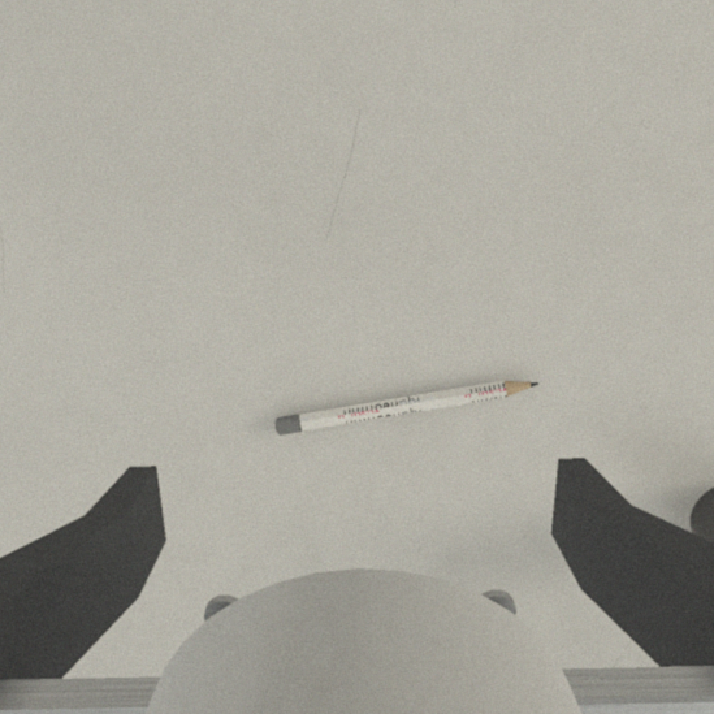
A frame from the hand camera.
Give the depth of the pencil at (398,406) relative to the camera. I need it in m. 0.242 m
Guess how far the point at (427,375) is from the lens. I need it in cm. 24.5 cm
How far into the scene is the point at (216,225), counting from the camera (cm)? 22.6 cm
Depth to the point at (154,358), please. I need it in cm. 24.4 cm
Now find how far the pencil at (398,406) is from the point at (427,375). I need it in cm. 1.7 cm
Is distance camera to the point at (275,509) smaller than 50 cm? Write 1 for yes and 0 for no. 1
